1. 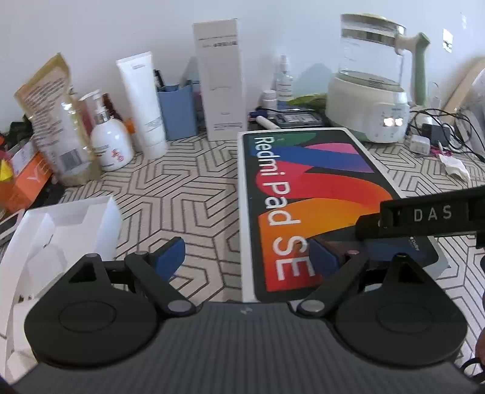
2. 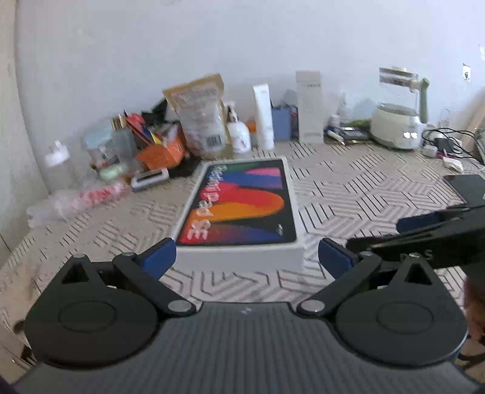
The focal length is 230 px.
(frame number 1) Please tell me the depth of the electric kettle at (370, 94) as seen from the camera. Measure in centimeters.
Roughly 30.1cm.
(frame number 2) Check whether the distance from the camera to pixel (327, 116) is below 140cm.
yes
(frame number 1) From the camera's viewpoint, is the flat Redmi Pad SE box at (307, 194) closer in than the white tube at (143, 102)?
yes
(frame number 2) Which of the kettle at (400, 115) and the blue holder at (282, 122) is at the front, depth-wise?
That would be the kettle.
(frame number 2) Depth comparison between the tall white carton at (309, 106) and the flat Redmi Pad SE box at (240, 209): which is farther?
The tall white carton, it's more distant.
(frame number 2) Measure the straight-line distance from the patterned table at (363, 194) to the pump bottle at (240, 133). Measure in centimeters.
35.5cm or so.
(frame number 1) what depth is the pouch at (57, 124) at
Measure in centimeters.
24.9cm.
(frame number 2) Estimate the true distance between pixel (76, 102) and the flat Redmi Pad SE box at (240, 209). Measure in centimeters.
The distance is about 78.0cm.
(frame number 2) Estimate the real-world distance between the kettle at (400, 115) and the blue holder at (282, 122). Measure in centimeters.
I get 34.4cm.
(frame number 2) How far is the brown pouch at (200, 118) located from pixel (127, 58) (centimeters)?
Estimated: 37.5cm.
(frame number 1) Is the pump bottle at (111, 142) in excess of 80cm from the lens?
no
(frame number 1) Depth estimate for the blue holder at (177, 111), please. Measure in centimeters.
It's roughly 38.3cm from the lens.
